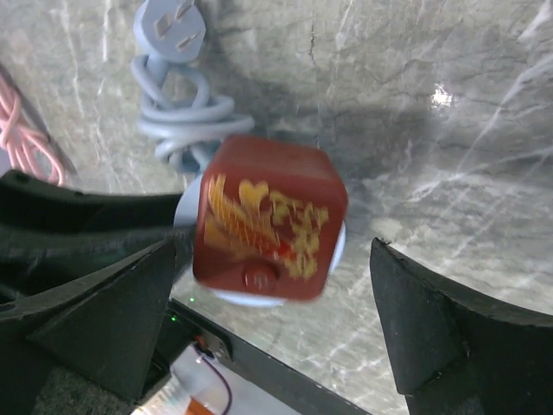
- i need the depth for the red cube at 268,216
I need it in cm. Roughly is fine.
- about 13 centimetres
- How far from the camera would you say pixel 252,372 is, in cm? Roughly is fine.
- about 51 centimetres
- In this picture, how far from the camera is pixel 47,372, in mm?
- about 72 millimetres
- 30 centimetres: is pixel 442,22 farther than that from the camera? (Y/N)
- N
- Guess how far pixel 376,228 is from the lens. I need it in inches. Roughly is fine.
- about 8 inches
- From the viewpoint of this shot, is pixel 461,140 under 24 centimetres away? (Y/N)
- Y
